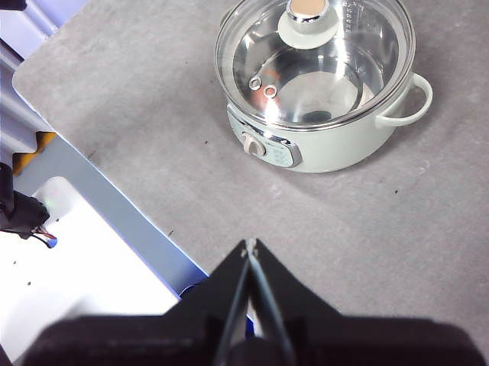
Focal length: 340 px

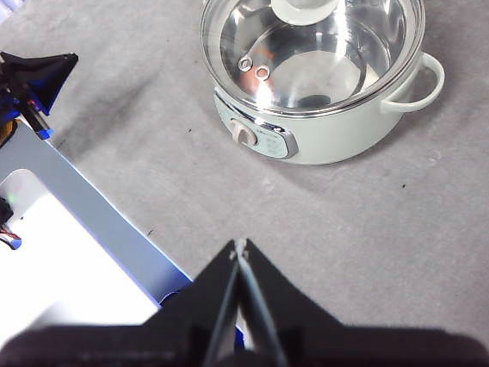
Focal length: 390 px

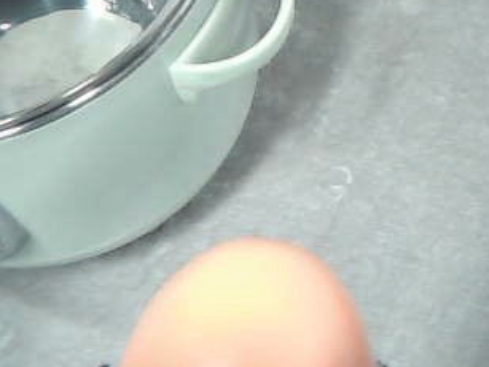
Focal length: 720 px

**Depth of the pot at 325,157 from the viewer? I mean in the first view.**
It's about 43.3 cm away.

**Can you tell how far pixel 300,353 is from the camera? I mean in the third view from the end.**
6.3 cm or so.

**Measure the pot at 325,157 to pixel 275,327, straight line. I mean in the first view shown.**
I'd say 36.7 cm.

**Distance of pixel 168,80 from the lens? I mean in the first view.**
Pixel 168,80 sits about 63.5 cm away.

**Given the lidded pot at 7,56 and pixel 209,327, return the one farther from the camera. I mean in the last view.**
My answer is the lidded pot at 7,56.

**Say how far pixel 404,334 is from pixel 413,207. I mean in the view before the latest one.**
Around 44.3 cm, point to point.

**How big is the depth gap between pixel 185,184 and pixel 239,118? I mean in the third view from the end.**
My estimate is 11.0 cm.

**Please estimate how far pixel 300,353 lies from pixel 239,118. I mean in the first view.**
Best guess: 39.1 cm.

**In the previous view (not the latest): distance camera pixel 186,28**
Depth: 63.9 cm.

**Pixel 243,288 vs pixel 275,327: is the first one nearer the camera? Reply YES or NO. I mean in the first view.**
NO

